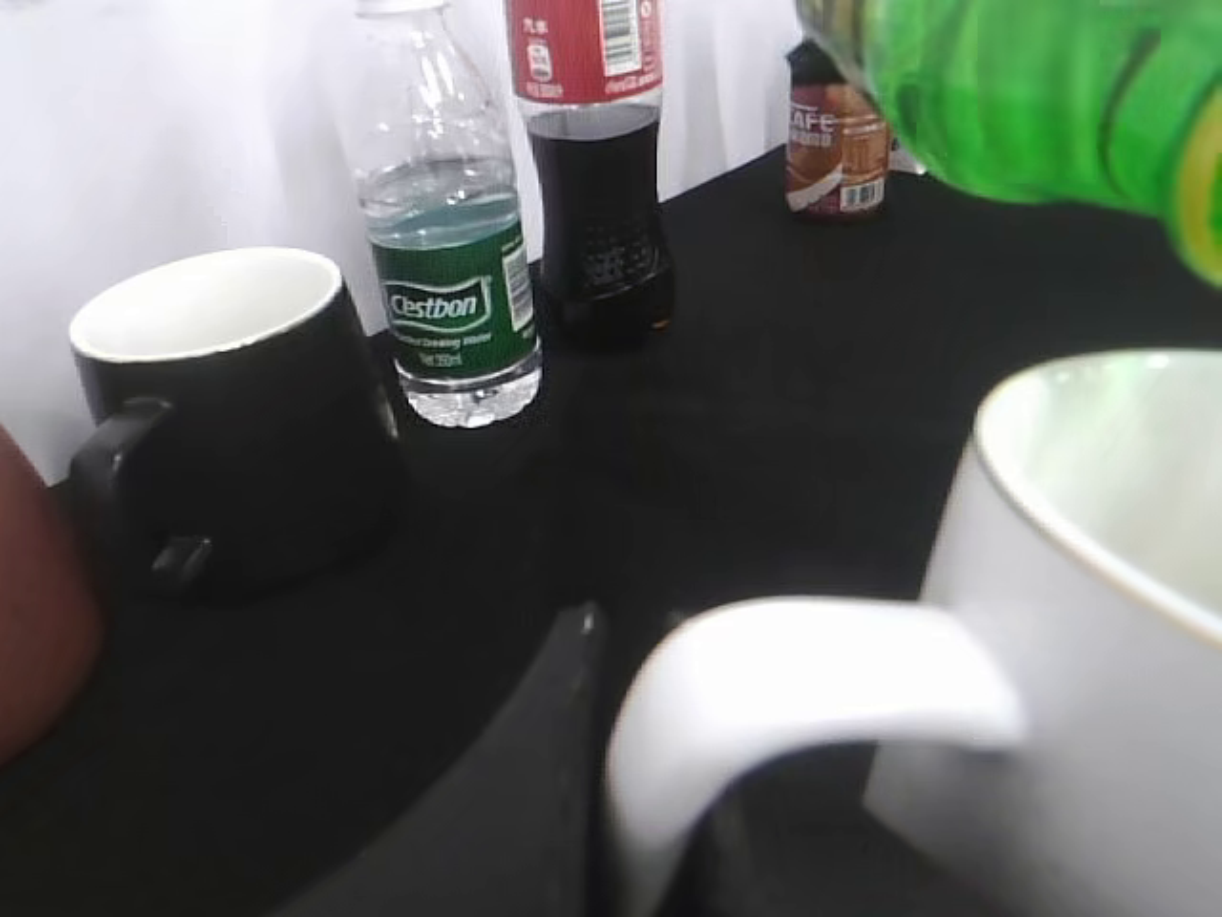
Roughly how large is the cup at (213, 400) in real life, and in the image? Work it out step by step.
Actual size ≈ 10.8 cm
Endpoints: (168, 264), (274, 581)
Size in the image = √((274 - 168)² + (581 - 264)²) = 334 px
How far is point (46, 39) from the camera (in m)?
0.310
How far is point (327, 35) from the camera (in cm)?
37.7
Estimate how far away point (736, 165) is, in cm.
59.5
